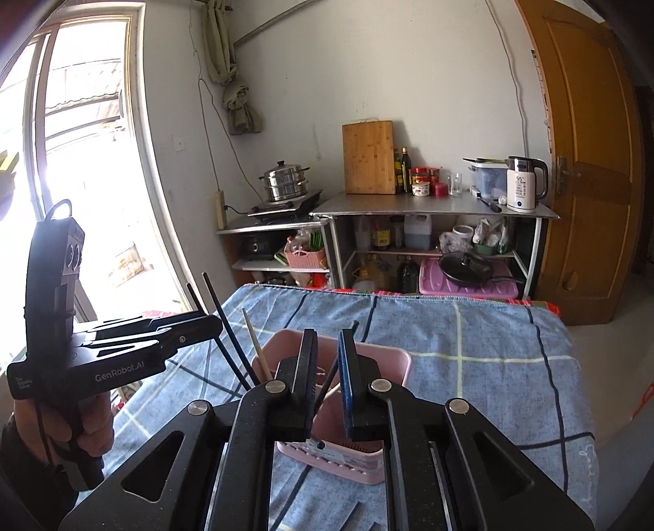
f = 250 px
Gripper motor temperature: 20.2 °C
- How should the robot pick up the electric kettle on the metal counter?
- Grip it by its black handle and keep it upright in case there is water inside.
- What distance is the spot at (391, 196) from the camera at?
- The spot at (391, 196) is at a depth of 1.30 m.
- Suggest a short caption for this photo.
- Robot gripper at work in a small kitchen
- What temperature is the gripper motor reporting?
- 20.2 °C
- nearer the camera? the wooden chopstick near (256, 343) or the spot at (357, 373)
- Of the spot at (357, 373) and the wooden chopstick near (256, 343), the one nearer the lens is the spot at (357, 373).
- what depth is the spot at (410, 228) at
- The depth of the spot at (410, 228) is 1.36 m.
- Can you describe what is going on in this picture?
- A black gripper reaches toward a pink plastic basket holding sticks on a table with a blue cloth, with kitchen shelves, a wooden door and a bright window behind it.
